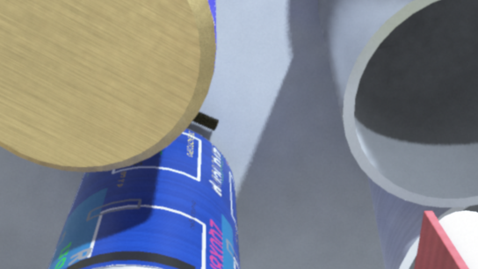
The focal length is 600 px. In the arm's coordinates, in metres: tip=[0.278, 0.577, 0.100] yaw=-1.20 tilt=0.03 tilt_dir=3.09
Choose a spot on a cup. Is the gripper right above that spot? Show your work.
Cup: at (447, 75)
Going straight down, the gripper lands at: (208, 15)
Error right in the image ≈ 0.088 m
Error up in the image ≈ -0.010 m
Image right, in the arm's axes = (cos(yaw), sin(yaw)) = (cos(-1.20), sin(-1.20)) = (0.362, -0.932)
Image up, in the arm's axes = (-sin(yaw), cos(yaw)) = (0.932, 0.362)
Move = error right * image right + error up * image up = 0.088 * (0.362, -0.932) + (-0.010) * (0.932, 0.362) = (0.023, -0.086) m
Goal = tip + move = (0.278, 0.577) + (0.023, -0.086) = (0.301, 0.491) m
Length of the move = sqrt(0.023^2 + (-0.086)^2) = 0.089 m
Lined up (within 0.02 m)? 0.089 >= 0.02, so no
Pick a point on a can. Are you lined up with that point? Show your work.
Can: at (79, 30)
Going straight down, the gripper lands at: (208, 15)
Error right in the image ≈ -0.031 m
Error up in the image ≈ 0.027 m (measured parallel to the ground, though from here the point appears below the landing spot)
Image right, in the arm's axes = (cos(yaw), sin(yaw)) = (cos(-1.20), sin(-1.20)) = (0.362, -0.932)
Image up, in the arm's axes = (-sin(yaw), cos(yaw)) = (0.932, 0.362)
Move = error right * image right + error up * image up = -0.031 * (0.362, -0.932) + 0.027 * (0.932, 0.362) = (0.014, 0.039) m
Goal = tip + move = (0.278, 0.577) + (0.014, 0.039) = (0.292, 0.616) m
Length of the move = sqrt(0.014^2 + 0.039^2) = 0.041 m
Lined up (within 0.02 m)? 0.041 >= 0.02, so no
